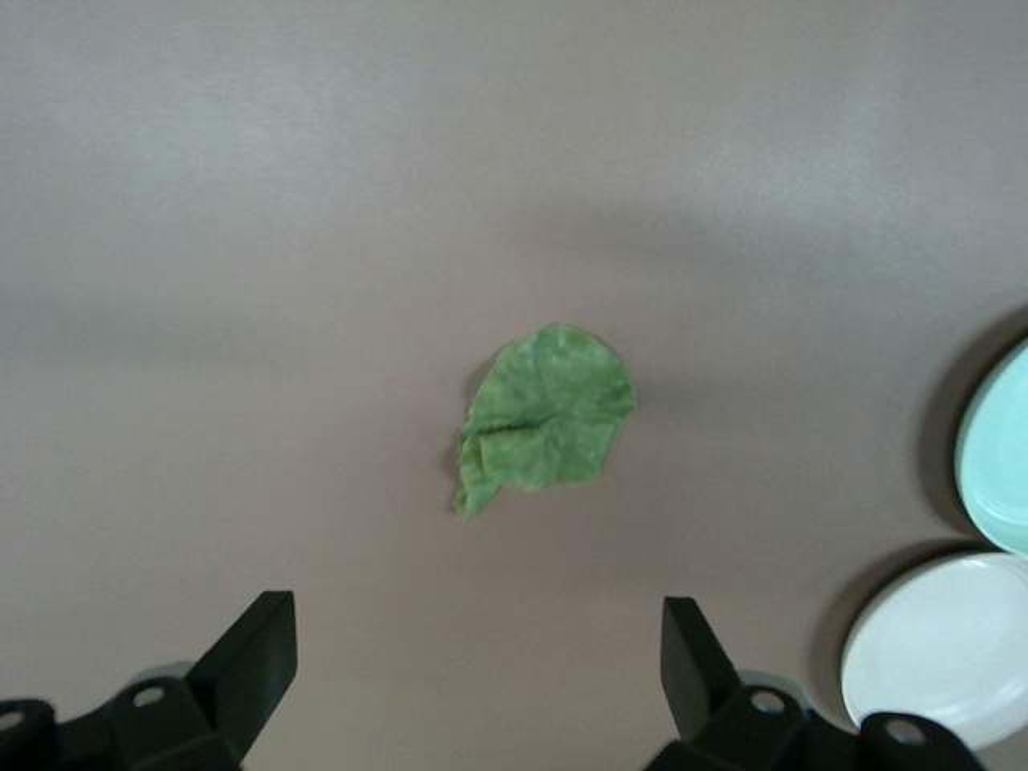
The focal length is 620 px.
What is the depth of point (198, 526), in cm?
43.0
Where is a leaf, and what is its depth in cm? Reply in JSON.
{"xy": [551, 405], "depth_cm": 41.4}
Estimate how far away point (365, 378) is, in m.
0.41
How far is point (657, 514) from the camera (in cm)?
45.5
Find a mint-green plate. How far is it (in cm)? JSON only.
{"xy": [993, 429], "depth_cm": 43.7}
